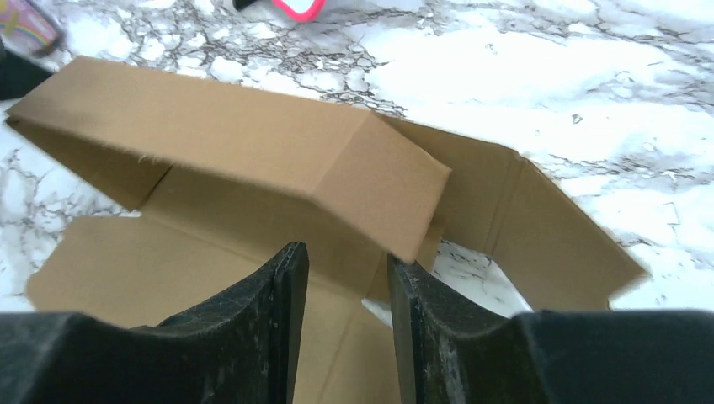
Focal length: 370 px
the cardboard at x=251, y=168 lateral offset - Left by 3.2 cm.
TCP to the cardboard at x=251, y=168 along tool axis - 0.8 cm.
